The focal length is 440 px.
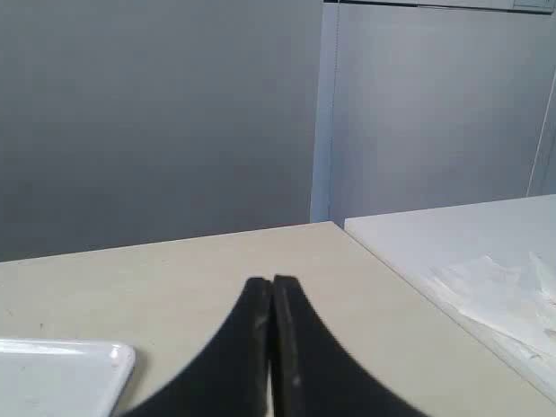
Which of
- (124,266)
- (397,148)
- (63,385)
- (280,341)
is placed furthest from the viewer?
(397,148)

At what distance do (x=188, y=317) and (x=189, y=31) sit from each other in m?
0.567

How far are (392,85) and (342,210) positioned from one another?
1.101ft

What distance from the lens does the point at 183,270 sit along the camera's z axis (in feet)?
2.015

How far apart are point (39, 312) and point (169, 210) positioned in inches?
17.74

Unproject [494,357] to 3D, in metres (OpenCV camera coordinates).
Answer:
(0.220, 0.151, 0.462)

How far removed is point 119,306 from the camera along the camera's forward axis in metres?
0.534

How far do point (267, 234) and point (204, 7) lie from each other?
17.77 inches

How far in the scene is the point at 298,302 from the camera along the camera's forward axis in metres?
0.101

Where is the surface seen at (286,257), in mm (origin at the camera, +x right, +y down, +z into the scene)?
(12, 72, 656)

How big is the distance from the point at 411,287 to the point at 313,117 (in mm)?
537

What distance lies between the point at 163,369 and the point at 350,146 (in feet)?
2.574

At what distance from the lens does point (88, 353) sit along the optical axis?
45.0 centimetres

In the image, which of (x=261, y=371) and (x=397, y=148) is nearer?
(x=261, y=371)

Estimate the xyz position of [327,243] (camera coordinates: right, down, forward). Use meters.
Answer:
(0.078, 0.055, 0.703)

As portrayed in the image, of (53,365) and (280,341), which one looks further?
(53,365)

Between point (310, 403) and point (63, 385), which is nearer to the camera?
point (310, 403)

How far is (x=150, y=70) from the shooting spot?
83.6 centimetres

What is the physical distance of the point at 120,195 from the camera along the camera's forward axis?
35.58 inches

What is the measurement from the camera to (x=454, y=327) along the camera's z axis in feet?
1.664

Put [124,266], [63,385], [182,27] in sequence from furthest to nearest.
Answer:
[182,27] > [124,266] > [63,385]

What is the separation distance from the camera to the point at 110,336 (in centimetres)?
48.2

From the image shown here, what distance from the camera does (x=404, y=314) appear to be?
20.78 inches
